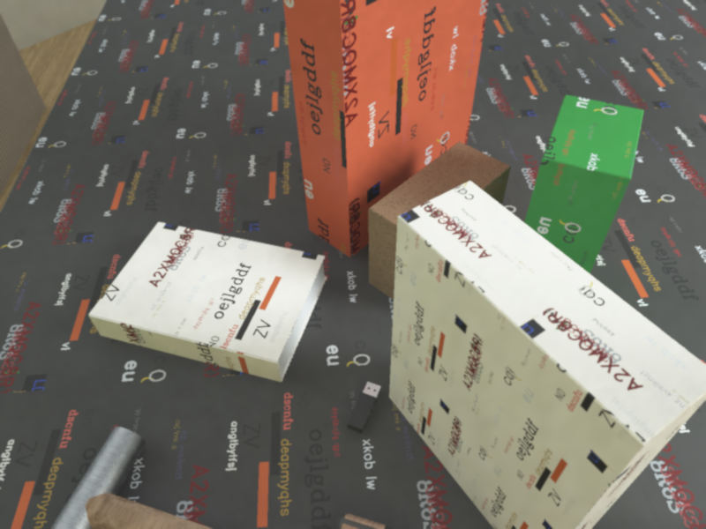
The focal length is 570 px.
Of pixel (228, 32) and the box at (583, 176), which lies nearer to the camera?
the box at (583, 176)
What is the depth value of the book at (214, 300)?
504 mm
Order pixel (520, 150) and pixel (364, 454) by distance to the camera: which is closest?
pixel (364, 454)
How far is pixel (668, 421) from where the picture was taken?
231 mm
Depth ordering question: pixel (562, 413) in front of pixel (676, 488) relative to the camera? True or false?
true
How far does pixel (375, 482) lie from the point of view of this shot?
423 mm
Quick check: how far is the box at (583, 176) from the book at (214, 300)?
319 mm
